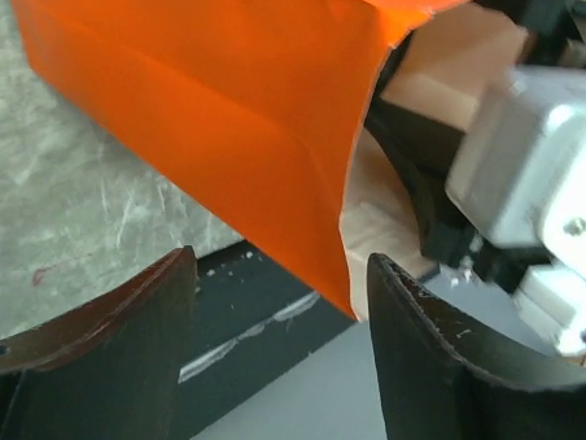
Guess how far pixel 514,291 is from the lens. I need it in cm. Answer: 13.6 cm
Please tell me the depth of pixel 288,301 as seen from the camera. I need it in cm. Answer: 45.7 cm
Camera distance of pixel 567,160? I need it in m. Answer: 0.115 m
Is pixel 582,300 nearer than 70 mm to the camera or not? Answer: No
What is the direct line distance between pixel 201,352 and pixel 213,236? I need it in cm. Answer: 9.1 cm
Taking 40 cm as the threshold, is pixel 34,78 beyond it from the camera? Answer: No
